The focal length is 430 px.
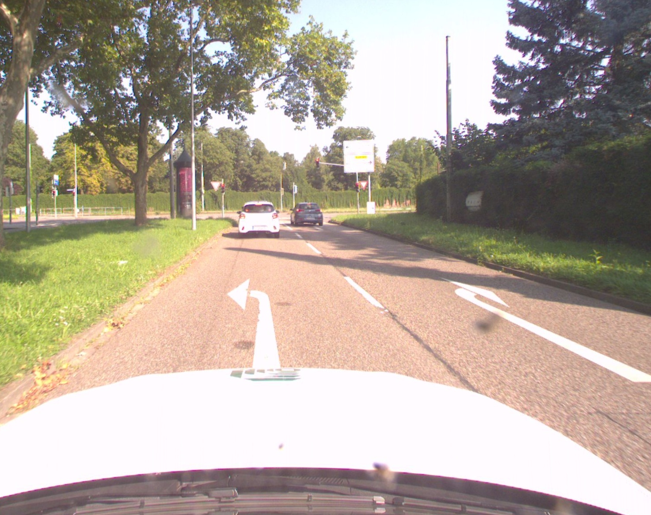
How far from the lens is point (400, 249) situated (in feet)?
45.5

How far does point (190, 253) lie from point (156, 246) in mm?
1021

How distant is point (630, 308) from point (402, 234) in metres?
9.88

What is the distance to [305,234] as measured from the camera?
64.5 feet

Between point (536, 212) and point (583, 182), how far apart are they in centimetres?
277

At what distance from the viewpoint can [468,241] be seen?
1296 centimetres

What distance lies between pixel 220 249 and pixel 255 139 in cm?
6582

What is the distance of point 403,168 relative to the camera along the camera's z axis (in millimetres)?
77554

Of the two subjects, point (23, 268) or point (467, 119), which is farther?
point (467, 119)

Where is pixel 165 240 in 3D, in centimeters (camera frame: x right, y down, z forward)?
(-506, -51, 1291)

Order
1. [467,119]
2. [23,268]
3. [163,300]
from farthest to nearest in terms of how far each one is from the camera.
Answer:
[467,119]
[23,268]
[163,300]

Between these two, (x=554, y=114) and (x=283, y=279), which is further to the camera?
(x=554, y=114)

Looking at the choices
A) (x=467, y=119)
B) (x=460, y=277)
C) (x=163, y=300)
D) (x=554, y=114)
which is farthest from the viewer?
(x=467, y=119)

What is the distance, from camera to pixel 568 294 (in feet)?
24.8

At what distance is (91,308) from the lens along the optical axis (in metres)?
5.08

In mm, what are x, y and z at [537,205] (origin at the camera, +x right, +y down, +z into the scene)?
(6812, -1784, 15406)

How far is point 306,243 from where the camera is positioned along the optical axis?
598 inches

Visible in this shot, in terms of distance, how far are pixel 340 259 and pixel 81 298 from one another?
22.7ft

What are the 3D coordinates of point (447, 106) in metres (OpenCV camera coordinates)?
(5.98, -7.57, 22.24)

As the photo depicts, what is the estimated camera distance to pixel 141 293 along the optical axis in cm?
654

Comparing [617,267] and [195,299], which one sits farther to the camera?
[617,267]

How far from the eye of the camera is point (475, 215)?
20.3 m

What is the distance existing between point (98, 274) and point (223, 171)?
61.4 m
